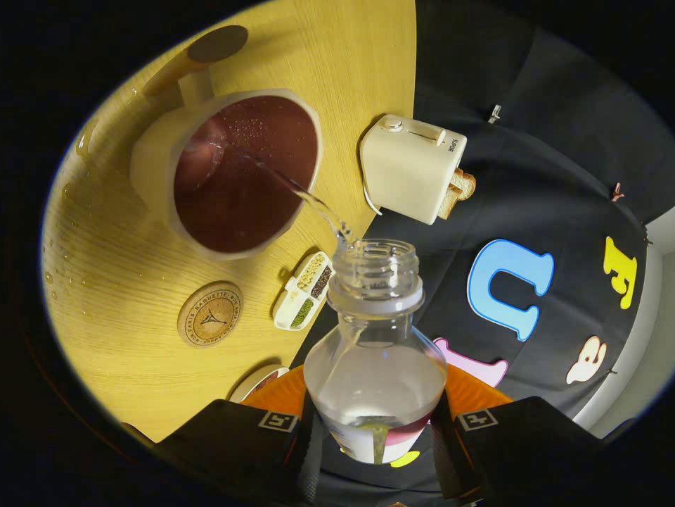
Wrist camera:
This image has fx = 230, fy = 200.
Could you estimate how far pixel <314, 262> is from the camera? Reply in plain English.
The camera is 38.0 cm from pixel <314, 262>.
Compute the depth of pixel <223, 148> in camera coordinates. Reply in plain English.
Close to 14.5 cm.
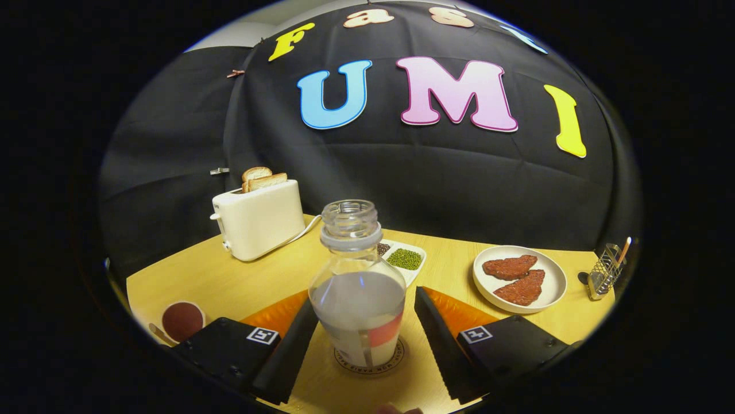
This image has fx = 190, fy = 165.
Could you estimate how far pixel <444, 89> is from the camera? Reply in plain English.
The camera is 39.2 cm from pixel <444, 89>.
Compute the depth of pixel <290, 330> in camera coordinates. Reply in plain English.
Close to 7.8 cm.
